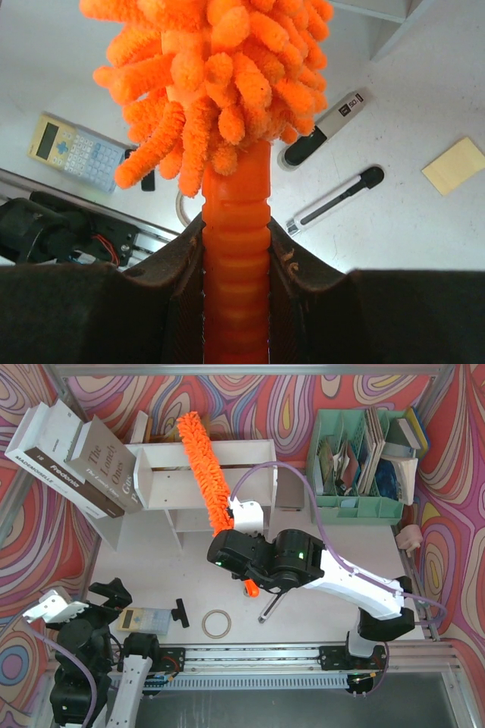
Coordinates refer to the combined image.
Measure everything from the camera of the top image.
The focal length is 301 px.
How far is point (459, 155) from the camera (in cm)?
43.5
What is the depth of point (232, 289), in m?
0.10
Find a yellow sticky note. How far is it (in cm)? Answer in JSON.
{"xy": [453, 165], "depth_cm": 43.8}
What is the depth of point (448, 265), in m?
0.45
